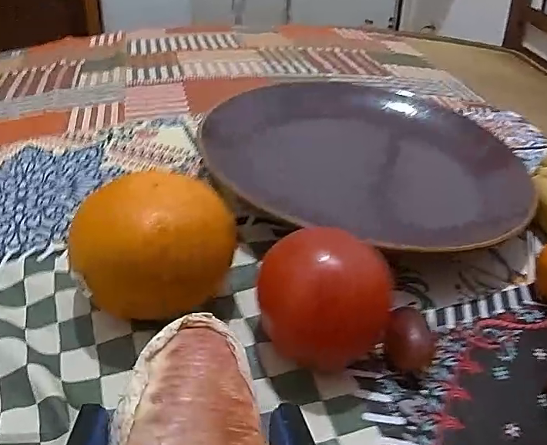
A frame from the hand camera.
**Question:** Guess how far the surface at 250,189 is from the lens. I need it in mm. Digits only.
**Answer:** 223

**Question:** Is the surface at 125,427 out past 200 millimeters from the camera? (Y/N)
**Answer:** N

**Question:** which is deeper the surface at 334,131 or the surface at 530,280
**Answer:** surface at 334,131

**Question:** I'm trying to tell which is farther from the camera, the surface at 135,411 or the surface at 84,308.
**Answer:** surface at 84,308

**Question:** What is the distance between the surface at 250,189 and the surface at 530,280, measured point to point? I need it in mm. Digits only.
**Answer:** 149

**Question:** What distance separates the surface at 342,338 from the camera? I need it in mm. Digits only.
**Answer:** 145

